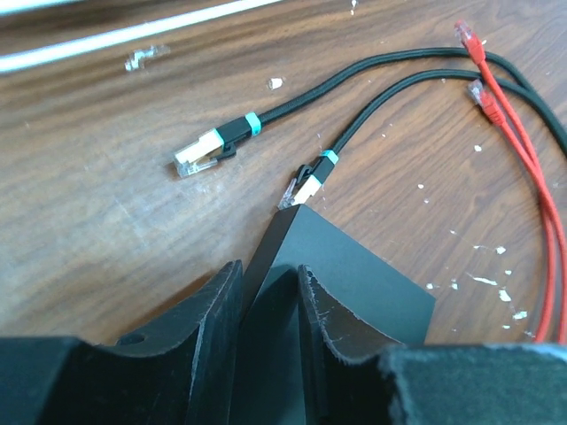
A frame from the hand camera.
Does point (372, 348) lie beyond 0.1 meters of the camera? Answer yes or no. no
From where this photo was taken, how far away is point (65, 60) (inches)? 6 inches
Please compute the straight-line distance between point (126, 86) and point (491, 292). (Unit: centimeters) 27 centimeters
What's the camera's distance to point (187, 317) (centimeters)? 9 centimeters
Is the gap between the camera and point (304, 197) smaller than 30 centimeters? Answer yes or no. yes
